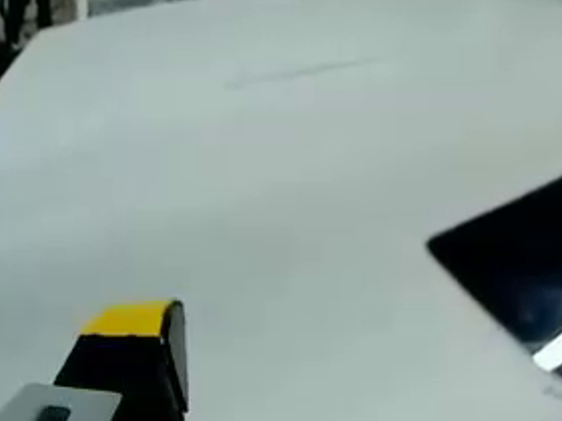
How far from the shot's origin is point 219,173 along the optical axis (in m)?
0.430

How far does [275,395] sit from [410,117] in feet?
1.196

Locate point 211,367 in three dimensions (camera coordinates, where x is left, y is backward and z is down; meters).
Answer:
(0.051, -0.269, 0.104)

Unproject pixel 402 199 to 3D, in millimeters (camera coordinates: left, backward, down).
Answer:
(-108, -371, -9)

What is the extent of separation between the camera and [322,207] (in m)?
0.375

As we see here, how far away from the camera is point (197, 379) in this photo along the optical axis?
0.262 meters

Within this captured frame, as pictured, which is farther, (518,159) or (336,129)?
(336,129)

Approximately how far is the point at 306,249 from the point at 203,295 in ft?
0.295

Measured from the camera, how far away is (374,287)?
30.2 cm

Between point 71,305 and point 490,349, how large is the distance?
0.311 metres

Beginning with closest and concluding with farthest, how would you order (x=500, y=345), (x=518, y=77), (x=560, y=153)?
(x=500, y=345)
(x=560, y=153)
(x=518, y=77)

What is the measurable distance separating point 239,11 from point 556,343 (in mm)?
935

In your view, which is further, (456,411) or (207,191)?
(207,191)

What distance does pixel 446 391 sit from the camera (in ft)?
0.757

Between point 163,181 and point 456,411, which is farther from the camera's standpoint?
point 163,181

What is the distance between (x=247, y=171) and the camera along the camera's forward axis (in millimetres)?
429

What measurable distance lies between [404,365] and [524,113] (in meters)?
0.387

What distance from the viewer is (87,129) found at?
534mm

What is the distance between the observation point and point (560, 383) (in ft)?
0.688

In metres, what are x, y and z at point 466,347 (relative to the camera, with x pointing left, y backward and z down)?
(-0.113, -0.250, 0.095)

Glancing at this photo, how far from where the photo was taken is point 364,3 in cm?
94.4

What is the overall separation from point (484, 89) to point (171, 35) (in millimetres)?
635

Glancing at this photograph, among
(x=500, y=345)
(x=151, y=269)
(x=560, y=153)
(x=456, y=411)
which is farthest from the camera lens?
(x=560, y=153)
